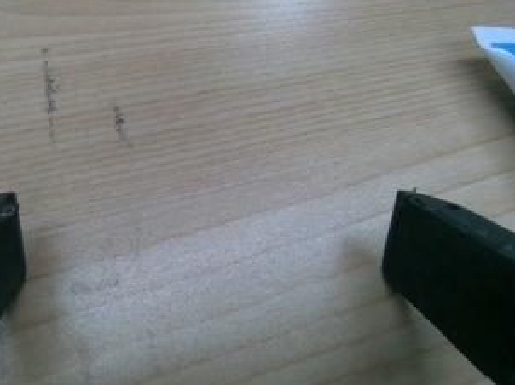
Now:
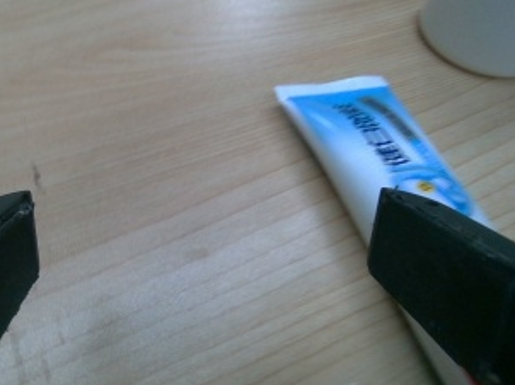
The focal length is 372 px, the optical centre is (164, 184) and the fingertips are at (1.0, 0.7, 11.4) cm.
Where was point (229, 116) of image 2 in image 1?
[390, 67]
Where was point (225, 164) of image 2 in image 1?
[392, 131]
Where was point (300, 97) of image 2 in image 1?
[508, 46]
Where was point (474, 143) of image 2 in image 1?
out of view
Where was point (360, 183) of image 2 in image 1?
out of view
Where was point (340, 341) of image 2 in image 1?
out of view
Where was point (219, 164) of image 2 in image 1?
[382, 130]
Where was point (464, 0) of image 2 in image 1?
out of view
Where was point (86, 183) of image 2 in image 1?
[190, 136]
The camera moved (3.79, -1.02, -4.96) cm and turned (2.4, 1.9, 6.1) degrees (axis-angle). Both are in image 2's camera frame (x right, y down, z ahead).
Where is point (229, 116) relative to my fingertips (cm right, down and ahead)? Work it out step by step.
Match in image 1: (390, 67)
Lens distortion: small
Without the rotation = (390, 67) rotated by (-2.4, -1.9, -6.1) degrees = (358, 64)
Shift in x = 358 - 229 = 129 px
Pixels from centre = 358 - 164 = 194 px
Depth = (focal length · move right - pixels from centre · move ahead) / shift = (372 · 3.79 - 194 · (-4.96)) / 129 = (1409.88 - (-962.24)) / 129 = 2372.12 / 129 = 18.4 cm
Right of the camera = (x - centre x) · depth / focal length = (229 - 164) · 18.4 / 372 = 3.2 cm
Down from the camera = (y - centre y) · depth / focal length = (116 - 184) · 18.4 / 372 = -3.4 cm
Offset = (right, down, depth) - fingertips = (3.2, -3.4, 18.4) - (1.0, 0.7, 11.4) = (2.2, -4.1, 7.0) cm
Between the fingers? no
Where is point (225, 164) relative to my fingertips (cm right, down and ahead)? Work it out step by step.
Match in image 1: (392, 131)
Lens distortion: small
Without the rotation = (392, 131) rotated by (-2.4, -1.9, -6.1) degrees = (368, 125)
Shift in x = 368 - 225 = 143 px
Pixels from centre = 368 - 164 = 204 px
Depth = (focal length · move right - pixels from centre · move ahead) / shift = (372 · 3.79 - 204 · (-4.96)) / 143 = (1409.88 - (-1011.84)) / 143 = 2421.72 / 143 = 16.9 cm
Right of the camera = (x - centre x) · depth / focal length = (225 - 164) · 16.9 / 372 = 2.8 cm
Down from the camera = (y - centre y) · depth / focal length = (164 - 184) · 16.9 / 372 = -0.9 cm
Offset = (right, down, depth) - fingertips = (2.8, -0.9, 16.9) - (1.0, 0.7, 11.4) = (1.8, -1.6, 5.5) cm
Between the fingers? no
